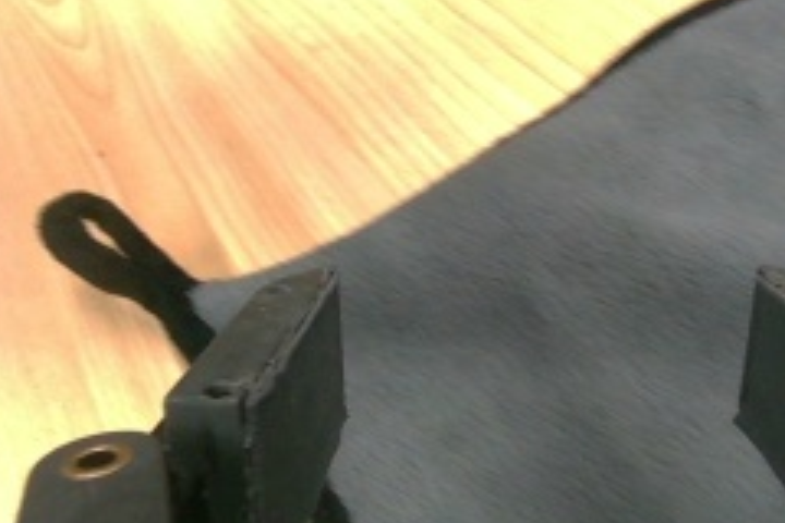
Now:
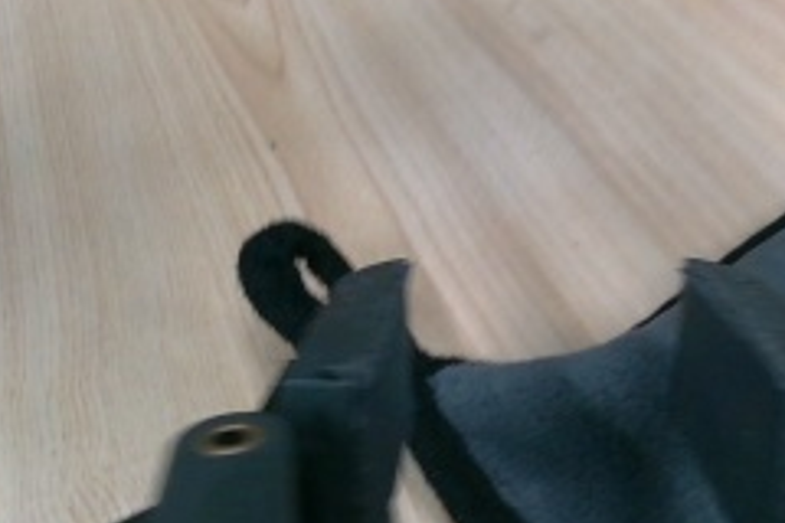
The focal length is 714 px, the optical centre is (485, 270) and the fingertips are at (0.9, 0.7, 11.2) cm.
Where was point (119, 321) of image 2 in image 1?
out of view
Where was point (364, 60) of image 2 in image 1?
[176, 80]
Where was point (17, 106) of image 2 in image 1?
out of view
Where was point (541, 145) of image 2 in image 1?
[307, 129]
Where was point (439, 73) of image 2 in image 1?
[234, 84]
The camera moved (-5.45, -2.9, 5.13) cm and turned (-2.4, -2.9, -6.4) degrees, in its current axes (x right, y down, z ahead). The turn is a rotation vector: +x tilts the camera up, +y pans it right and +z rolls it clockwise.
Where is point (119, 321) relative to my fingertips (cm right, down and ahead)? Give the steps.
In image 1: out of view, so can't triangulate
Depth: about 16.4 cm
Right of the camera = (x - centre x) * depth / focal length = (119 - 485) * 16.4 / 714 = -8.4 cm
Down from the camera = (y - centre y) * depth / focal length = (321 - 270) * 16.4 / 714 = 1.2 cm
From the fingertips = (right, down, depth) - fingertips = (-8.4, 1.2, 16.4) - (0.9, 0.7, 11.2) = (-9.3, 0.5, 5.2) cm
Is that point where the fingertips would close? no
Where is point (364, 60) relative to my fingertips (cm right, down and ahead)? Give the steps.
In image 1: (176, 80)
Lens distortion: small
With the camera's turn undone = (176, 80) rotated by (2.4, 2.9, 6.4) degrees = (239, 20)
Disparity in x = 239 - 364 = -125 px
Pixels from centre = 239 - 485 = -246 px
Depth = (focal length * move right - pixels from centre * move ahead) / disparity = (714 * (-5.45) - (-246) * 5.13) / (-125) = (-3891.3 - (-1261.98)) / (-125) = -2629.32 / (-125) = 21.0 cm
Right of the camera = (x - centre x) * depth / focal length = (364 - 485) * 21.0 / 714 = -3.6 cm
Down from the camera = (y - centre y) * depth / focal length = (60 - 270) * 21.0 / 714 = -6.2 cm
From the fingertips = (right, down, depth) - fingertips = (-3.6, -6.2, 21.0) - (0.9, 0.7, 11.2) = (-4.5, -6.9, 9.8) cm
Is that point where the fingertips would close? no
